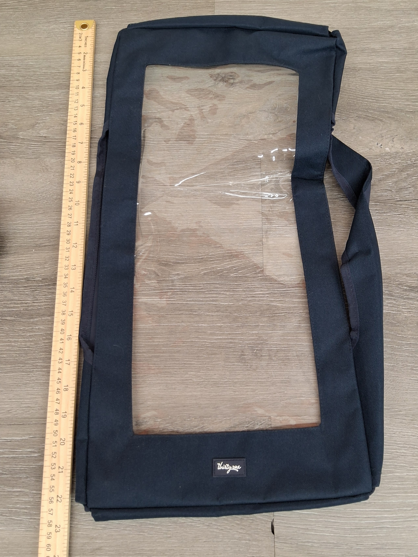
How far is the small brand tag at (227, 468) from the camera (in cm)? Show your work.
Edge pixels: (212, 467), (245, 467)
True size ≈ 3.1 cm
Size in pixels = 245 − 212 = 33 px
Focal length ≈ 400 px
Distance from the camera = focal length × true size ÷ size in pixels = 400 × 3.1 ÷ 33 = 37.6 cm
